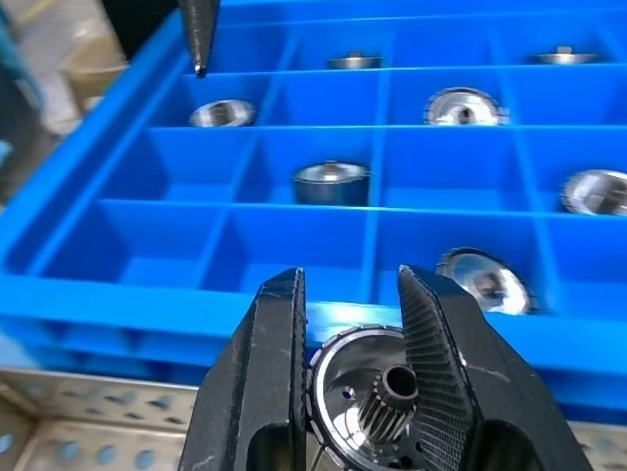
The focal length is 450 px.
Roughly how much farther back than the metal roller at x=368, y=412 is the spot at pixel x=46, y=361? Reply in plain English.
Along the optical axis, the spot at pixel x=46, y=361 is offset behind the metal roller at x=368, y=412 by 7.1 cm.
Roughly how much farther back than the spot at pixel x=547, y=399 is the spot at pixel x=371, y=18? Reply in plain English.
Along the optical axis, the spot at pixel x=371, y=18 is offset behind the spot at pixel x=547, y=399 by 18.6 cm.
Roughly how much farther back than the spot at pixel x=407, y=312 is the spot at pixel x=442, y=82? Reply in plain English.
Along the optical axis, the spot at pixel x=442, y=82 is offset behind the spot at pixel x=407, y=312 by 12.1 cm.
Roughly how much farther back than the spot at pixel x=302, y=368 is the spot at pixel x=463, y=94? Reply in plain English.
Along the optical axis, the spot at pixel x=463, y=94 is offset behind the spot at pixel x=302, y=368 by 14.2 cm.
Measure the straight-line distance from the spot at pixel x=371, y=18 to the metal roller at x=368, y=412. Reply in plain English.
The straight-line distance between the spot at pixel x=371, y=18 and the metal roller at x=368, y=412 is 22.6 cm.
